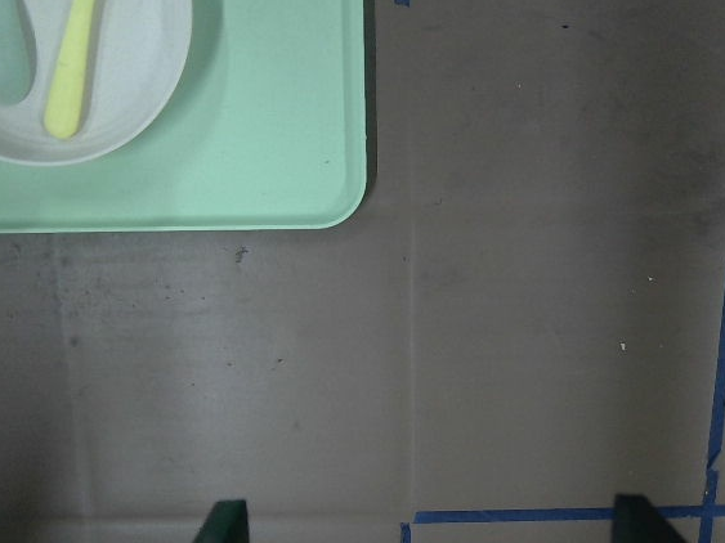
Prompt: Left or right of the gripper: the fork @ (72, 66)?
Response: left

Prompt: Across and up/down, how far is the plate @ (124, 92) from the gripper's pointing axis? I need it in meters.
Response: left by 0.186 m, up by 0.169 m

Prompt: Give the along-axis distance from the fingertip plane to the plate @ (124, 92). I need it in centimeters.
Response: approx. 25.4 cm

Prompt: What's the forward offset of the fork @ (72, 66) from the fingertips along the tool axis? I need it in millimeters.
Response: approx. 245 mm

